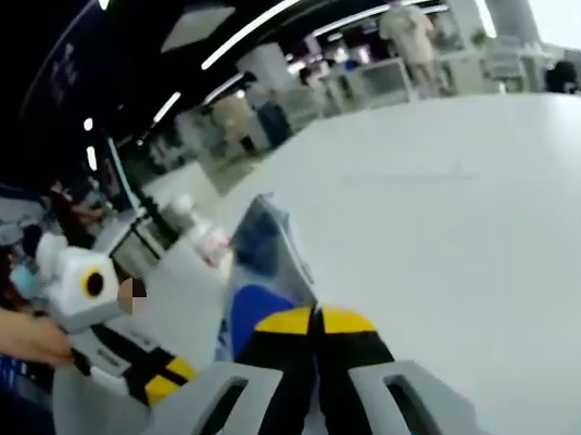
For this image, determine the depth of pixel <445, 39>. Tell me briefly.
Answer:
Close to 2.88 meters.
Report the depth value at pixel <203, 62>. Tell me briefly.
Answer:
Close to 3.94 meters.
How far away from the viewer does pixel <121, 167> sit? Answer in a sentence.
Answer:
Its depth is about 0.53 meters.
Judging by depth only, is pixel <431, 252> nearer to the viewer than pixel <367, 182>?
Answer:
Yes.
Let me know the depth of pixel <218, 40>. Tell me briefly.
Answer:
Looks like 3.38 meters.
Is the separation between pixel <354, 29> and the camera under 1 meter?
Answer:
No.
